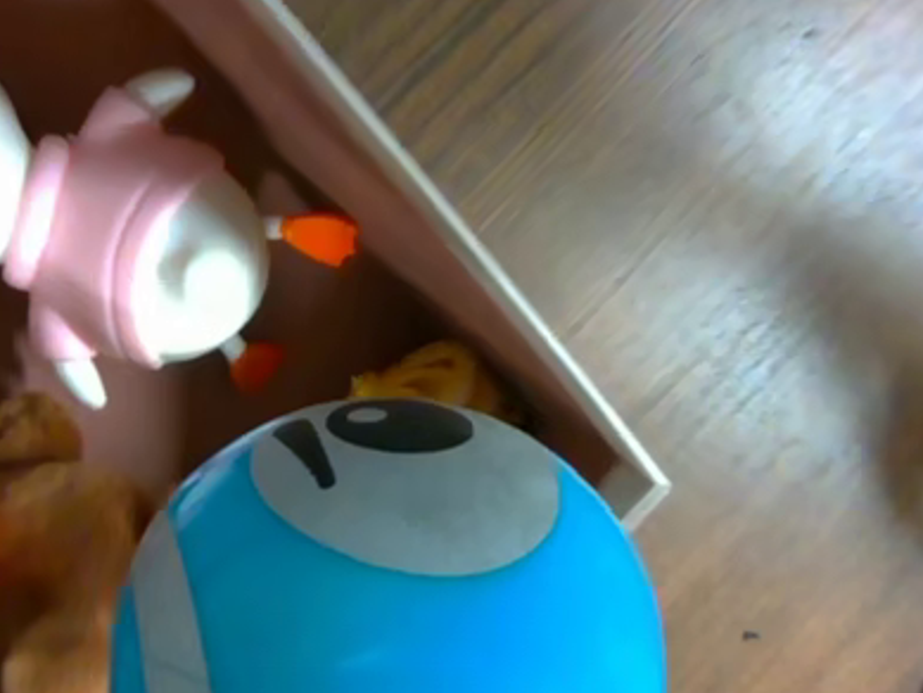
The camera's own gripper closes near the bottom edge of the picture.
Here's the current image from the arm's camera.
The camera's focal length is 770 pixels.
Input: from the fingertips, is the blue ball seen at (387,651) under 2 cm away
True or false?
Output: false
